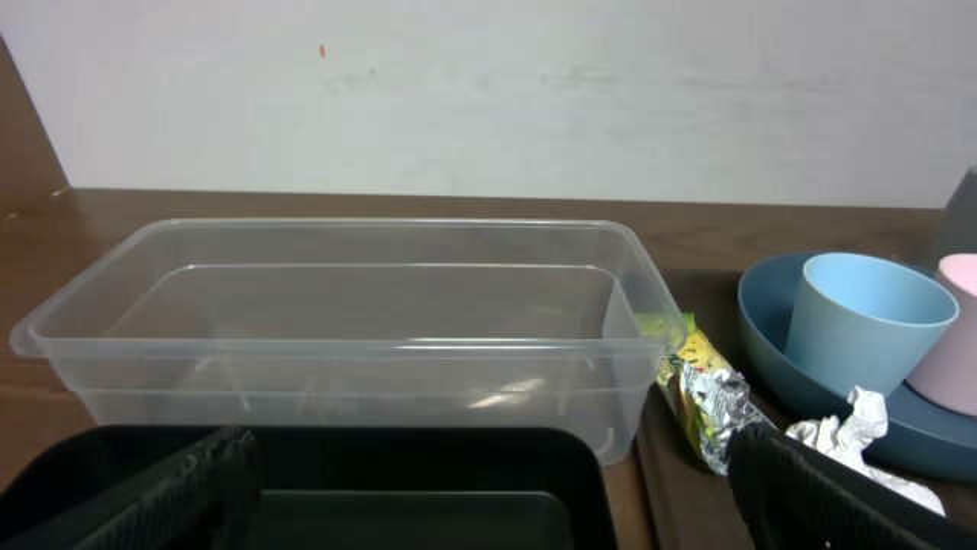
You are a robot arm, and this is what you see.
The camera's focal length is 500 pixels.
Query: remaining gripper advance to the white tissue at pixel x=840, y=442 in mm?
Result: Approx. 108 millimetres.
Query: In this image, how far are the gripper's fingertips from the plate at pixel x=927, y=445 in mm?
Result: Around 269 millimetres to the plate at pixel x=927, y=445.
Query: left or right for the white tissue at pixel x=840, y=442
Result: It's right for the white tissue at pixel x=840, y=442.
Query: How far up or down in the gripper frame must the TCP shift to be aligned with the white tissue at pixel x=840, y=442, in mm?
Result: It's 105 millimetres down in the gripper's frame.
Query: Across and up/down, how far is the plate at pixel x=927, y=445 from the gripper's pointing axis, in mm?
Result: Go 218 millimetres right and 111 millimetres down.
